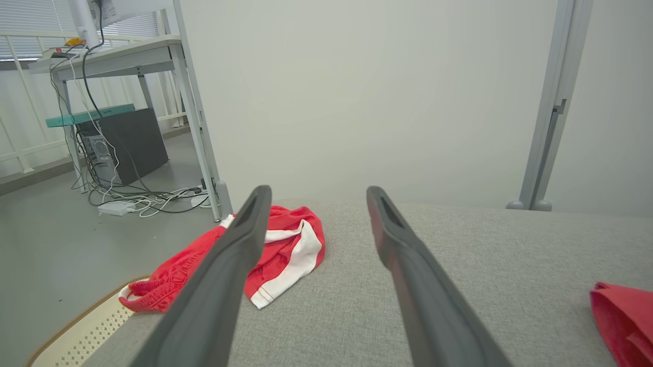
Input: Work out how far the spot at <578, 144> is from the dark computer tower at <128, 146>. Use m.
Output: 2.148
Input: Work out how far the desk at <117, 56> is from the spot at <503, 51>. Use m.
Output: 1.435
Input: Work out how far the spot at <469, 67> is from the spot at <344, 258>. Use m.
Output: 0.532
